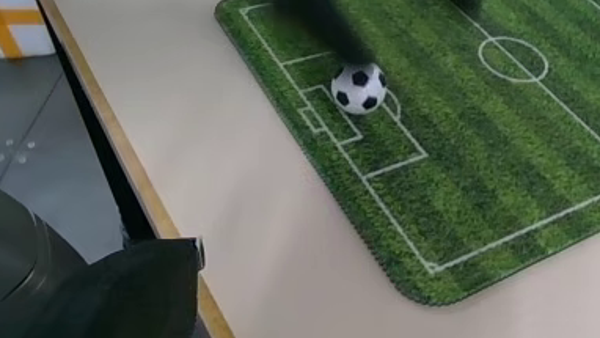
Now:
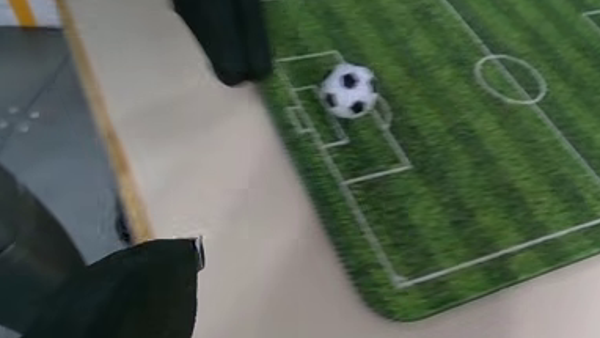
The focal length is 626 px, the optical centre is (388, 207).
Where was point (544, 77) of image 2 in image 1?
[545, 55]
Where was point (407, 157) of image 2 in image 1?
[422, 146]
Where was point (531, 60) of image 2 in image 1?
[530, 39]
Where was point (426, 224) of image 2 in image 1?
[449, 209]
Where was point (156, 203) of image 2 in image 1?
[182, 215]
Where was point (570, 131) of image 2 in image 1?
[578, 104]
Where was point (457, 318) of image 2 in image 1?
[492, 297]
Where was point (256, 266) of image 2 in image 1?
[290, 267]
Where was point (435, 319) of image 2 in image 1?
[470, 301]
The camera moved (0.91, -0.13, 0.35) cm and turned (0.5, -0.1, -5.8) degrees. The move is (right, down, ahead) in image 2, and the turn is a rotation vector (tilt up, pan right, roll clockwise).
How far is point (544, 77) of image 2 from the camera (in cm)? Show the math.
Match in image 1: (545, 55)
Lens distortion: small
Without the rotation = (545, 55) rotated by (-0.5, 0.1, 5.8) degrees = (560, 77)
Disparity in x = 560 - 544 = 16 px
Pixels from centre = 560 - 388 = 172 px
Depth = (focal length * move right - pixels from centre * move ahead) / disparity = (626 * 0.91 - 172 * 0.35) / 16 = (569.66 - 60.2) / 16 = 509.46 / 16 = 31.8 cm
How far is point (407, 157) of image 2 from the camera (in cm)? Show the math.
Match in image 1: (422, 146)
Lens distortion: small
Without the rotation = (422, 146) rotated by (-0.5, 0.1, 5.8) degrees = (429, 155)
Disparity in x = 429 - 407 = 22 px
Pixels from centre = 429 - 388 = 41 px
Depth = (focal length * move right - pixels from centre * move ahead) / disparity = (626 * 0.91 - 41 * 0.35) / 22 = (569.66 - 14.35) / 22 = 555.31 / 22 = 25.2 cm
